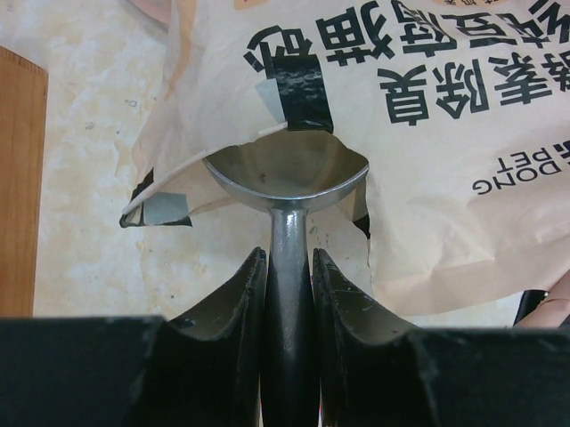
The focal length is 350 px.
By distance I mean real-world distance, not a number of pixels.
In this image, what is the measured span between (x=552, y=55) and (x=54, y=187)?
326mm

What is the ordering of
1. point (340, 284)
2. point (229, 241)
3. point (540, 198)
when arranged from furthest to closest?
point (229, 241)
point (540, 198)
point (340, 284)

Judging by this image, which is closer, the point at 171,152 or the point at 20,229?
the point at 171,152

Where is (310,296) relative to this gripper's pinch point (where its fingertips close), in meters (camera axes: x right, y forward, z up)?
(0.006, -0.028, -0.010)

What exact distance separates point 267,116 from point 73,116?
0.219 m

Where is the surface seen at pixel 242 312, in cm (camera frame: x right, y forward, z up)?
(-1.1, 8.3, -2.4)

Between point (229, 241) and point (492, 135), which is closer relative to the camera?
point (492, 135)

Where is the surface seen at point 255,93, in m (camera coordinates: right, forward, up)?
(-0.013, 0.131, 0.045)

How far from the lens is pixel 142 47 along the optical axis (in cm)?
26.6

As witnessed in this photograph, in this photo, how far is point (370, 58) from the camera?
0.137 meters

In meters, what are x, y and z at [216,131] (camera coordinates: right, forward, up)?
(-0.027, 0.130, 0.031)

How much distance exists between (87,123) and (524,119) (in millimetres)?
287

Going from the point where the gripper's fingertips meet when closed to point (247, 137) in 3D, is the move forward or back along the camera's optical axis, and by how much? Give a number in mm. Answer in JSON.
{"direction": "back", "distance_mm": 22}

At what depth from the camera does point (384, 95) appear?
13.7cm

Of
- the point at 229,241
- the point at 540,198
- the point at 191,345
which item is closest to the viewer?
the point at 191,345

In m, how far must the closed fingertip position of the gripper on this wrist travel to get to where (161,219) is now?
0.066

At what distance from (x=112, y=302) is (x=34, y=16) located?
237 mm

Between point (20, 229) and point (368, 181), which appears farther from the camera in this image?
point (20, 229)

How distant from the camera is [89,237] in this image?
0.872 ft

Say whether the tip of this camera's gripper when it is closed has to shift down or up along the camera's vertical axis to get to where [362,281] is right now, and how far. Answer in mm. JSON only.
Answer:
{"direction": "down", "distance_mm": 28}

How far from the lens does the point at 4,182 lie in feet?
0.788

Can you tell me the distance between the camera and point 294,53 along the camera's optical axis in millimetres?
136

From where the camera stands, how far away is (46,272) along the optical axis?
0.881 feet

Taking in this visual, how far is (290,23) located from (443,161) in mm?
85

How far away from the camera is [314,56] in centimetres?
13.6

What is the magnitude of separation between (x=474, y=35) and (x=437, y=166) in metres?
0.062

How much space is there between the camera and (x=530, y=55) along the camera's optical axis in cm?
15.1
